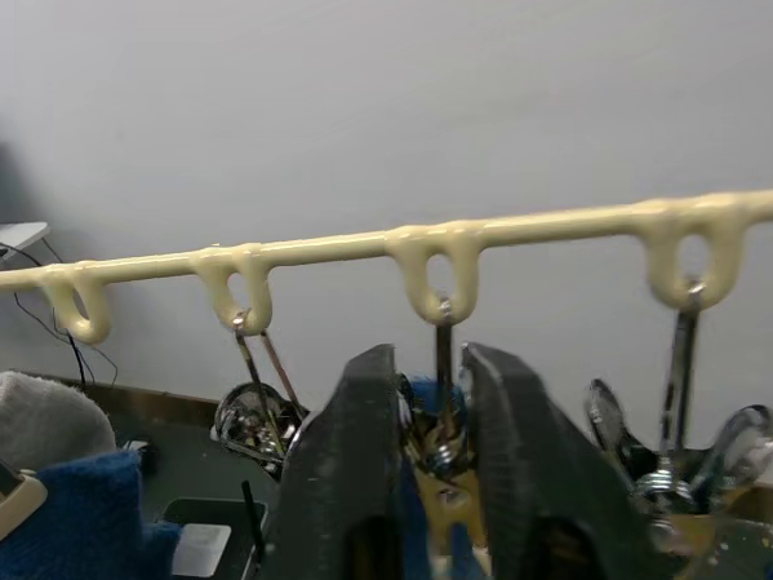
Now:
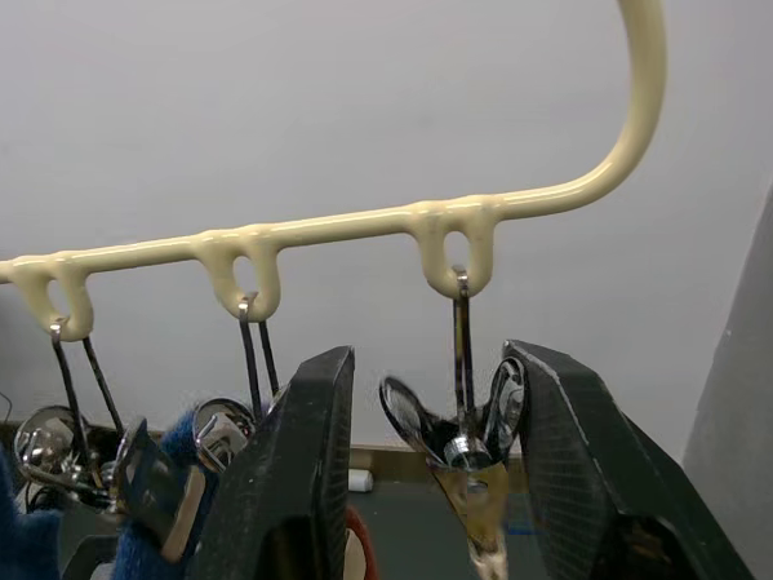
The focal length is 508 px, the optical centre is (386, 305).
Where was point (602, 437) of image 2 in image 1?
on the gripper
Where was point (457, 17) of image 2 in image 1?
out of view
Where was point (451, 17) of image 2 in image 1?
out of view
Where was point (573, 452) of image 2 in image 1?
on the gripper
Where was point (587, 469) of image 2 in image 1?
on the gripper
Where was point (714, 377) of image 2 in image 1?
out of view
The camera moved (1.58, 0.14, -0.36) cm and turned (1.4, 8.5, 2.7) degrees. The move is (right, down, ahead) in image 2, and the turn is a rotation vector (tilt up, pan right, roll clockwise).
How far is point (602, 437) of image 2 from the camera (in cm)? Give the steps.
In image 1: it moves with the camera, so can't triangulate
Estimated depth ≈ 6.8 cm
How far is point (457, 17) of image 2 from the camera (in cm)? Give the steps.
In image 1: out of view, so can't triangulate
Estimated depth ≈ 65.0 cm
